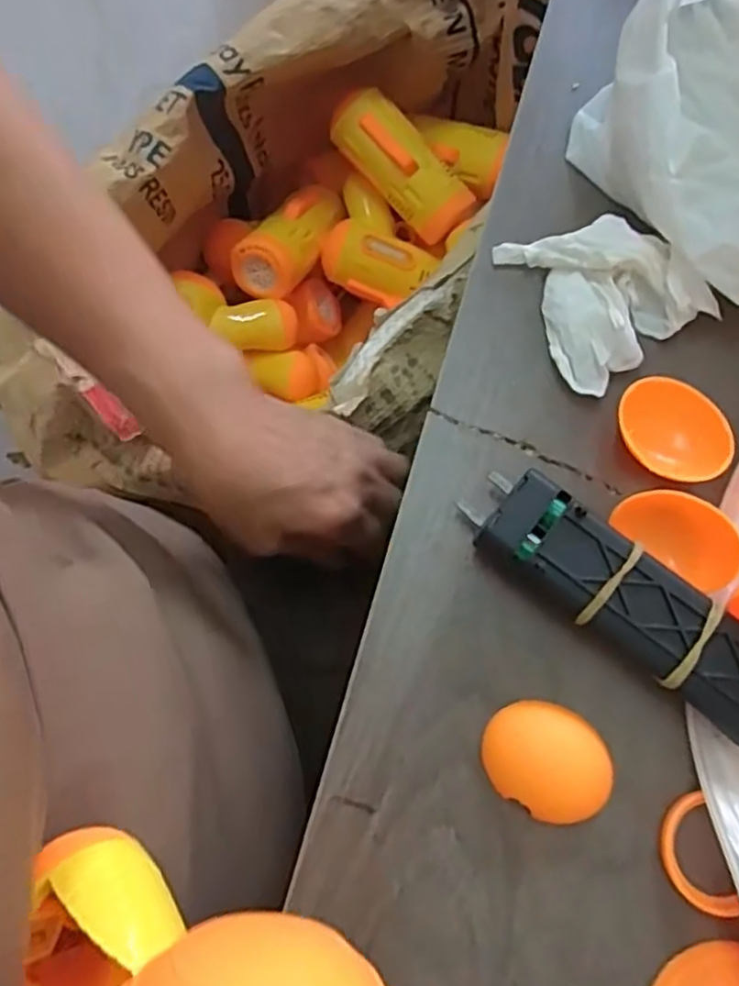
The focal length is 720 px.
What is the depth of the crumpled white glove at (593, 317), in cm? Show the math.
Endpoints: (505, 242), (599, 398)
Real span ≈ 7.2 cm
Span in the image = √((599 − 505)² + (398 − 242)²) = 182 px
Depth = focal length × real span / span in the image = 720 × 7.2 / 182 = 28.5 cm
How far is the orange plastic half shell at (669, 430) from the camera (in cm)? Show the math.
Endpoints: (618, 431), (732, 431)
Real span ≈ 4.2 cm
Span in the image = 732 − 618 = 114 px
Depth = focal length × real span / span in the image = 720 × 4.2 / 114 = 26.5 cm
